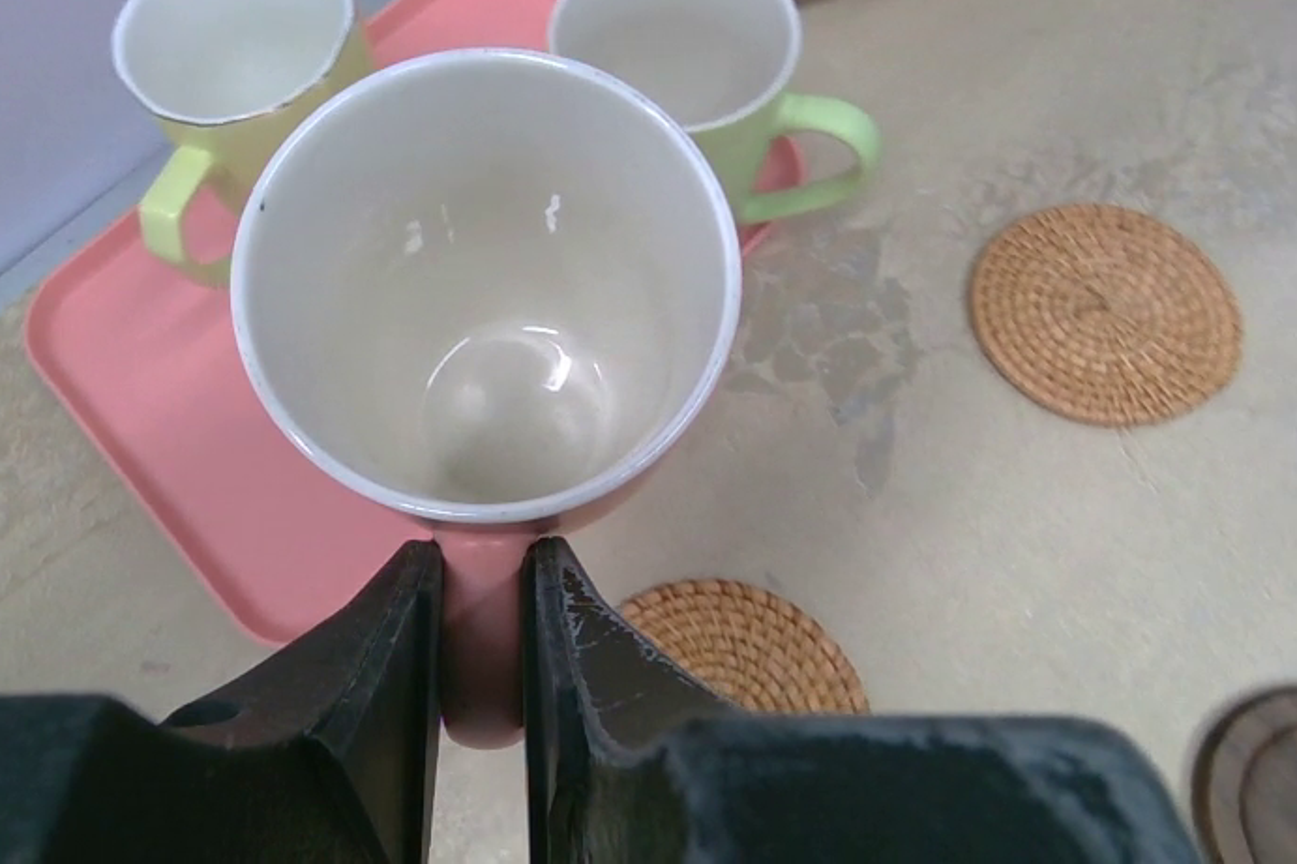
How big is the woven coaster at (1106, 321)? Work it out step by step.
True span ≈ 10.2 cm
Opposite edges: (971, 315), (1239, 315)
Span in the image = 1239 - 971 = 268 px
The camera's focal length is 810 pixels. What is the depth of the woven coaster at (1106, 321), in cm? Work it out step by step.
Depth = focal length × true span / span in the image = 810 × 10.2 / 268 = 30.8 cm
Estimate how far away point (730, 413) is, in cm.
32.4
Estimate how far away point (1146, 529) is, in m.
0.293
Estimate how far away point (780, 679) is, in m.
0.285
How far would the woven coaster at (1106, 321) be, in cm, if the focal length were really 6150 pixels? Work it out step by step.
Depth = focal length × true span / span in the image = 6150 × 10.2 / 268 = 234.1 cm
